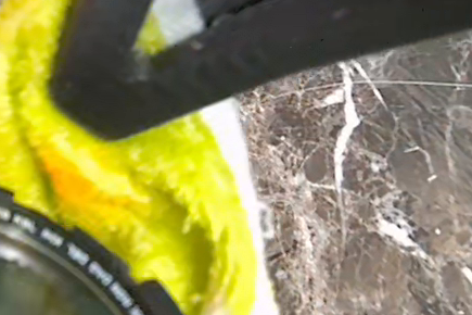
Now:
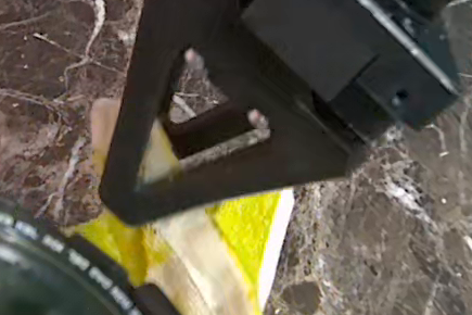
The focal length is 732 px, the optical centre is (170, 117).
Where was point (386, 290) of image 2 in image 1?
out of view
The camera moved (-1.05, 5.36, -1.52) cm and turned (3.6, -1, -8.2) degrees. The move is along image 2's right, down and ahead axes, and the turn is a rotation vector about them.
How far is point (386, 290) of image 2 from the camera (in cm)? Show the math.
Same point in image 1: out of view, so can't triangulate
Depth ≈ 33.1 cm
